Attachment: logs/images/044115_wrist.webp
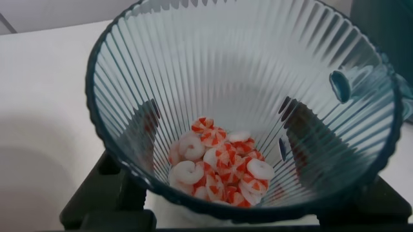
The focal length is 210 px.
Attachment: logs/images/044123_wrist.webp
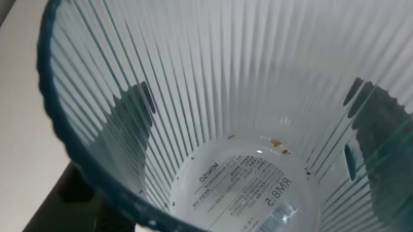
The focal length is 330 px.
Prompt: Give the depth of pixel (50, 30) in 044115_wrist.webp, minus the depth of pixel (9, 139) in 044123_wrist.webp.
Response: 4 cm.

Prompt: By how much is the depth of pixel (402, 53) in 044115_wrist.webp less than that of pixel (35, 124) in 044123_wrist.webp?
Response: 7 cm.

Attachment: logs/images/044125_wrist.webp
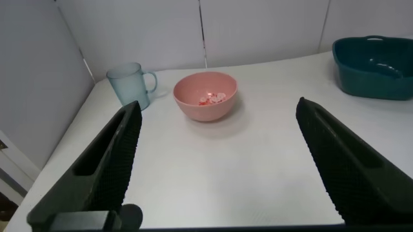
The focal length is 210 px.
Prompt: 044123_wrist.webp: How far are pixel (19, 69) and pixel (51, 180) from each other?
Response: ~8 cm.

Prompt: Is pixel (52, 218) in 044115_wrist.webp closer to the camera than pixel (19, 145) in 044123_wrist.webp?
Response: Yes.

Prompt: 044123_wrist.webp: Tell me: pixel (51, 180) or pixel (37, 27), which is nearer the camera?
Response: Pixel (51, 180).

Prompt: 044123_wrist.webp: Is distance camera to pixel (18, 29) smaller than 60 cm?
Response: Yes.

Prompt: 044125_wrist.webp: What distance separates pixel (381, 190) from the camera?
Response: ~7 cm.

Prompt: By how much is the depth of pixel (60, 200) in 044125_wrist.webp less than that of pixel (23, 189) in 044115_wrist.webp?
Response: 8 cm.

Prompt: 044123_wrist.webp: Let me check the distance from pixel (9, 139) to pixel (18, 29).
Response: ~8 cm.

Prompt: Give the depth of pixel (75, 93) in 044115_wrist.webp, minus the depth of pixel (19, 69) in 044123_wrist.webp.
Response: -3 cm.

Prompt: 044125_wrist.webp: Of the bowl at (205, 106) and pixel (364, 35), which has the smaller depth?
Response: The bowl at (205, 106).

